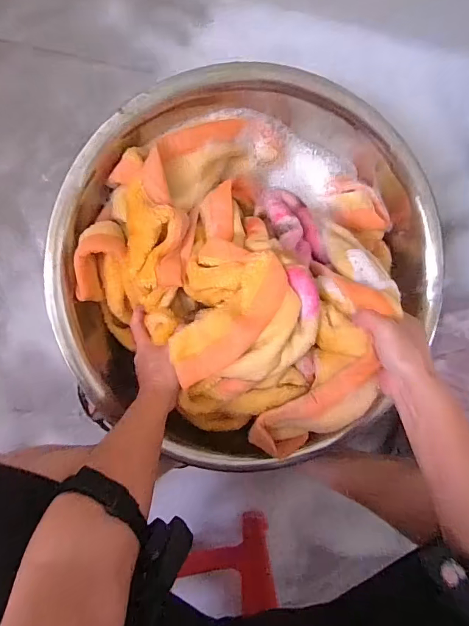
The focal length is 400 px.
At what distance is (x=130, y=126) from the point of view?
1.777 feet

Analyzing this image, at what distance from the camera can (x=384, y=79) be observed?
0.741m

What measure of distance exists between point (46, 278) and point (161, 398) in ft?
0.742

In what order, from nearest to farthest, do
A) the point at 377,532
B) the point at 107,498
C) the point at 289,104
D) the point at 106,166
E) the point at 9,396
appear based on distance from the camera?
the point at 107,498 < the point at 106,166 < the point at 289,104 < the point at 9,396 < the point at 377,532

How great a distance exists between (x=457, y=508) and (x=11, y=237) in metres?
0.733

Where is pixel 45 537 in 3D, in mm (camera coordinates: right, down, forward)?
(-150, 178, 321)

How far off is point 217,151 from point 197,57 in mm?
217

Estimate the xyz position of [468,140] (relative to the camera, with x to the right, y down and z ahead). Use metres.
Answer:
(0.447, -0.330, 0.769)

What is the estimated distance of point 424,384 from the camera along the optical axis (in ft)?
1.386

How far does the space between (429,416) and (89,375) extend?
0.440 m

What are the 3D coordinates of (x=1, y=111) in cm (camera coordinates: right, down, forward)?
(-37.5, -32.3, 64.9)

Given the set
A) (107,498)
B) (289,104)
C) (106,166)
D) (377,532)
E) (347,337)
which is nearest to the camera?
(107,498)

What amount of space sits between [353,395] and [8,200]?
2.046 feet

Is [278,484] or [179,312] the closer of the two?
[179,312]

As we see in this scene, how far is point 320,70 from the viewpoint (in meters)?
0.726

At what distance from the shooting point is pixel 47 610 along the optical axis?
27.5 centimetres

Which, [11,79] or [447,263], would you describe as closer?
[11,79]

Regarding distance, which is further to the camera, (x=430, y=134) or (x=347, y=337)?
(x=430, y=134)

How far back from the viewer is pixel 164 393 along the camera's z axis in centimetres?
49.7

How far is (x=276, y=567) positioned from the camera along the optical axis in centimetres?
83.3

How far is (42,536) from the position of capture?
1.054 ft

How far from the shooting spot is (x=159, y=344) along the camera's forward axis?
0.555 metres

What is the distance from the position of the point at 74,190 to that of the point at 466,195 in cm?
72.2
